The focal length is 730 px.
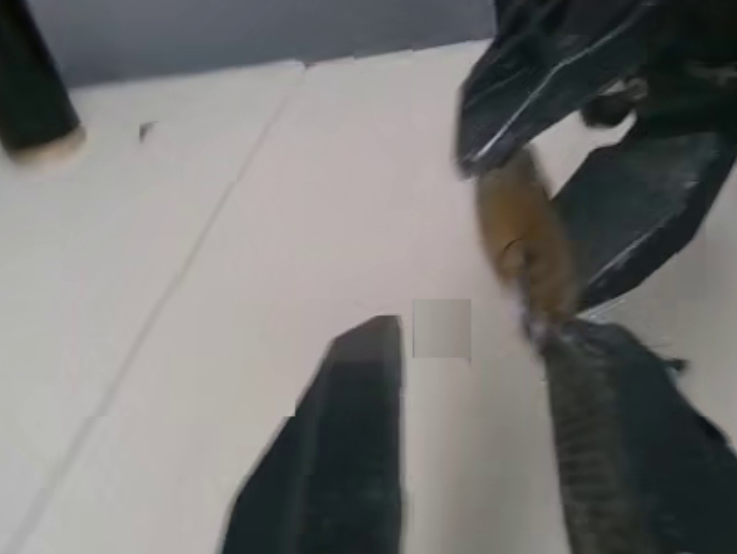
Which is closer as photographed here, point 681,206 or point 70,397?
point 681,206

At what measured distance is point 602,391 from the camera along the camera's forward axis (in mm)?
75

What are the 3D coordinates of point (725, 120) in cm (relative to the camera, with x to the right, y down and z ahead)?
(7.3, -3.2, 14.3)

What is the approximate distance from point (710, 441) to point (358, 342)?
40 mm

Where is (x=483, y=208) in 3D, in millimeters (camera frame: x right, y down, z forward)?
(18, -11, 112)

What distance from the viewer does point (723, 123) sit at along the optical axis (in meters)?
0.14

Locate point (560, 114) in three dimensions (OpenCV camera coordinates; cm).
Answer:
(2.9, -2.4, 10.7)

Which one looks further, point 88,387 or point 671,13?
point 88,387

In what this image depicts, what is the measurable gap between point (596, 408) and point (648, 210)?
66 mm

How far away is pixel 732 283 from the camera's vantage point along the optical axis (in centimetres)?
30.8

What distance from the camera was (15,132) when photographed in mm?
613

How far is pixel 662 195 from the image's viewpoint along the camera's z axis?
131mm

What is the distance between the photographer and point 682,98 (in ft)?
0.48

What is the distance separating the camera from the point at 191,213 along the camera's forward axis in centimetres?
48.2

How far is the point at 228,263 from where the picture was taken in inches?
16.57

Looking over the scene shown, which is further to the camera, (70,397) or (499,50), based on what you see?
(70,397)

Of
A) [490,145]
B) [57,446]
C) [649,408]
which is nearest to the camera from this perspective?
[649,408]

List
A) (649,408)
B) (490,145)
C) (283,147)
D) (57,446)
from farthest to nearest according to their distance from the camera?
(283,147) > (57,446) > (490,145) > (649,408)

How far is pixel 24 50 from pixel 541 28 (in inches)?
22.74

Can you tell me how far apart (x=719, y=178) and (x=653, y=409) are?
81mm

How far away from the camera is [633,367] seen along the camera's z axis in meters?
0.08

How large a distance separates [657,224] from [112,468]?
26.2 centimetres

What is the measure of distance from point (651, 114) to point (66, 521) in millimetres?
267
